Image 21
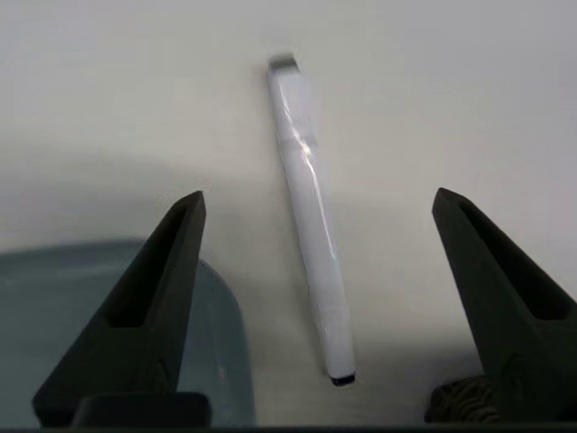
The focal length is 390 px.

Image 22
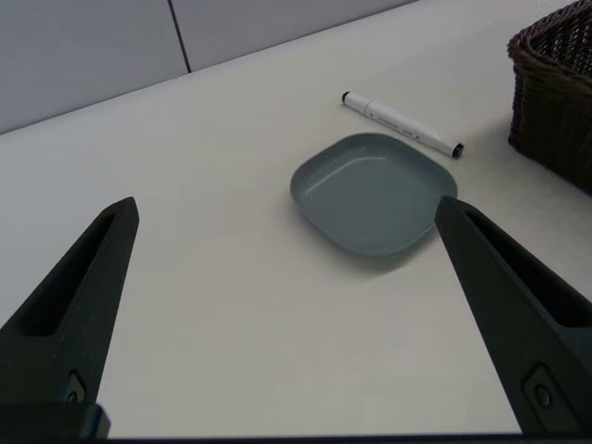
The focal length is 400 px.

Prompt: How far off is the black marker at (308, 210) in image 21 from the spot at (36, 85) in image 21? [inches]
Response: 5.0 inches.

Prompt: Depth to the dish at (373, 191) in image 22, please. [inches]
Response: 15.5 inches.

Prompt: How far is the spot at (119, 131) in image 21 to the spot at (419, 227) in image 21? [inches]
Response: 5.9 inches.

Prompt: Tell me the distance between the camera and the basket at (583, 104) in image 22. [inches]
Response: 12.8 inches.

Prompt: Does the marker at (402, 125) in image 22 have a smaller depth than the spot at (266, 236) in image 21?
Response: Nope.

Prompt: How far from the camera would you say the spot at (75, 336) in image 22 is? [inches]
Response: 2.8 inches.

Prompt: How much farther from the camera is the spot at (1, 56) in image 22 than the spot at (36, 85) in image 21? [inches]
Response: 11.6 inches.

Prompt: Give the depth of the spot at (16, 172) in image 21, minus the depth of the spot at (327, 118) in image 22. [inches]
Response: -12.4 inches.

